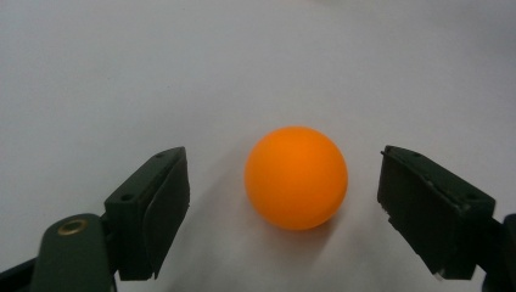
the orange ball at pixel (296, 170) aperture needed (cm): 3.7
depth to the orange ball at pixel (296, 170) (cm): 8.8
